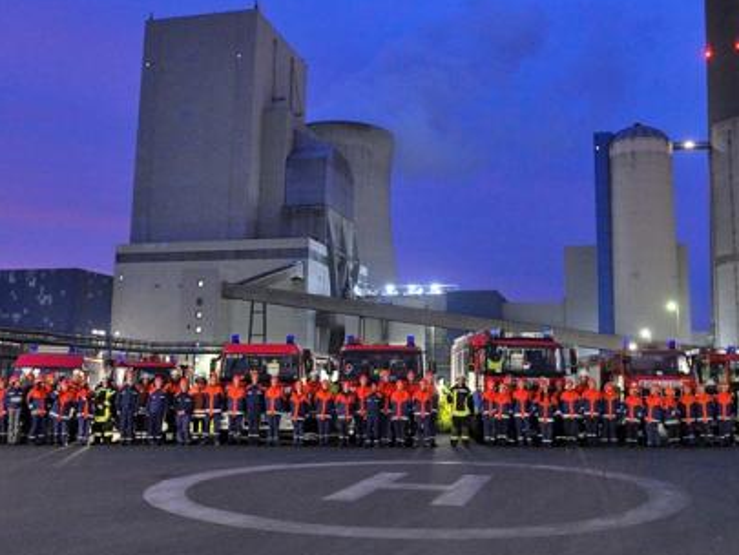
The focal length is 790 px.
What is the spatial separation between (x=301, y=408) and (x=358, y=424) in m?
1.52

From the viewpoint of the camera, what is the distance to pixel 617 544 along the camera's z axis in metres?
7.57

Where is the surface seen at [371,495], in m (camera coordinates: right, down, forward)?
(0.03, 2.99, 10.93)

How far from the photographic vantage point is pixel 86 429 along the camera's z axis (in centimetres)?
2035

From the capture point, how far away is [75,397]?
20414 millimetres

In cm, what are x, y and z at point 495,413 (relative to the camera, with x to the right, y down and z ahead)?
(326, 351, 2047)

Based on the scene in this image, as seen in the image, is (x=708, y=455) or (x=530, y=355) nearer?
(x=708, y=455)

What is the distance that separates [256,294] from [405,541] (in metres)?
72.3

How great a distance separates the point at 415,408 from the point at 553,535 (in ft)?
39.3

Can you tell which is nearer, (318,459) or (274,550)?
(274,550)

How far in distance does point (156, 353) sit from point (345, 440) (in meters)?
58.1

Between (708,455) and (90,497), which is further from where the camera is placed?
(708,455)

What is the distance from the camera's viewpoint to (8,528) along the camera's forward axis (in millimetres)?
8290

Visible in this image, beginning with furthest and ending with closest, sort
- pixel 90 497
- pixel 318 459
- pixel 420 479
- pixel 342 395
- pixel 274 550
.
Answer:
pixel 342 395
pixel 318 459
pixel 420 479
pixel 90 497
pixel 274 550

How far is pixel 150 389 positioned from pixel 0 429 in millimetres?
4175

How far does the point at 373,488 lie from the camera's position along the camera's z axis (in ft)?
38.4

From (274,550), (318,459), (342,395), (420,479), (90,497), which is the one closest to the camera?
(274,550)

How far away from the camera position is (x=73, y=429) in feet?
69.0

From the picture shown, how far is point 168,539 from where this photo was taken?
7.73 metres

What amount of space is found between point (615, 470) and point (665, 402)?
261 inches

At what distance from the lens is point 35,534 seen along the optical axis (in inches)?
315

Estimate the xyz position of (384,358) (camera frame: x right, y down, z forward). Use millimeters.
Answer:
(418, 2290, 22407)

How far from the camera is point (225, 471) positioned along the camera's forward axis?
44.8ft
